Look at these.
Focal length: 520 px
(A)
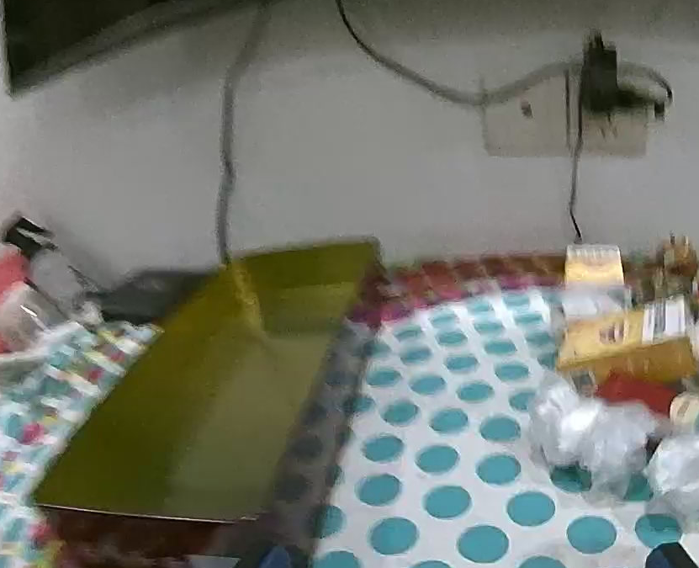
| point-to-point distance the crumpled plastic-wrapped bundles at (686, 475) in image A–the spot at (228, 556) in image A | 0.215 metres |
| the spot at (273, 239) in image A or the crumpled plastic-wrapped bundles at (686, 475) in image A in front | the crumpled plastic-wrapped bundles at (686, 475) in image A |
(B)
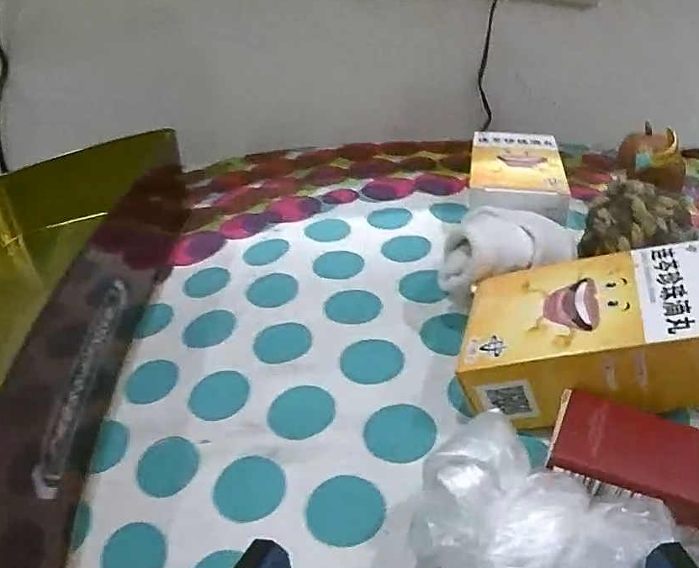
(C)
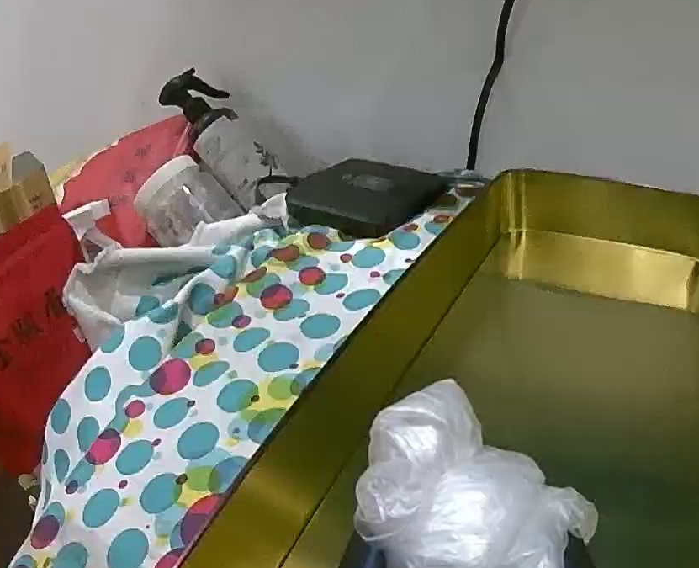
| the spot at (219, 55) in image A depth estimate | 0.523 metres |
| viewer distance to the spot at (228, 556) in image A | 0.195 metres |
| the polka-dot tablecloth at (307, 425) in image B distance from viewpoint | 0.172 metres |
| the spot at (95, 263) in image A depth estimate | 0.653 metres |
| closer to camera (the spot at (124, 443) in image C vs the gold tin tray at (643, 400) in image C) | the gold tin tray at (643, 400) in image C |
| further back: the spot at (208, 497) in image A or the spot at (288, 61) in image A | the spot at (288, 61) in image A |
